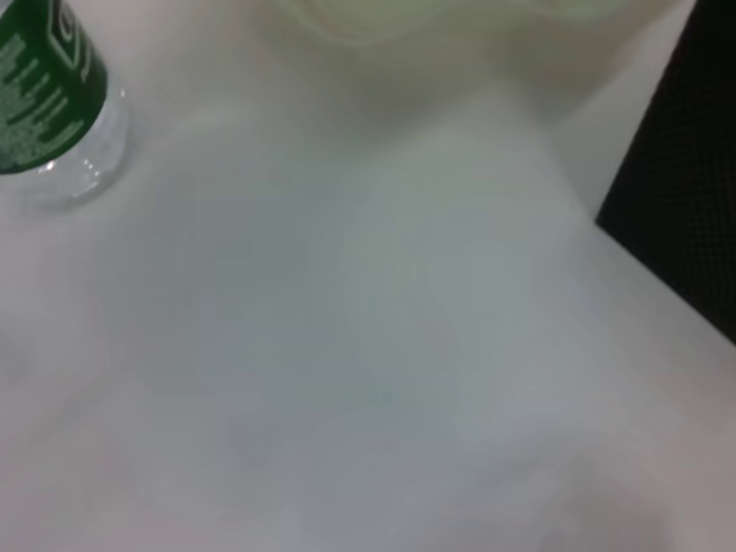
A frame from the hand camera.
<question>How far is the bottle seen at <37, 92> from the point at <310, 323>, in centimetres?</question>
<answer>My estimate is 10.5 centimetres.</answer>
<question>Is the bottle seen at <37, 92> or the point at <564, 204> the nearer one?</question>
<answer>The bottle seen at <37, 92> is closest.</answer>
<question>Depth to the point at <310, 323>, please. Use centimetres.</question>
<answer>Depth: 24.0 centimetres.</answer>
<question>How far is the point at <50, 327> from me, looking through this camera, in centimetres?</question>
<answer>That's 24.7 centimetres.</answer>
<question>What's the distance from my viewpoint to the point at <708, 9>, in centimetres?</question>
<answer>14.9 centimetres from the camera.</answer>
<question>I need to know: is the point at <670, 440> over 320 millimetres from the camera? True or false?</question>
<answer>false</answer>
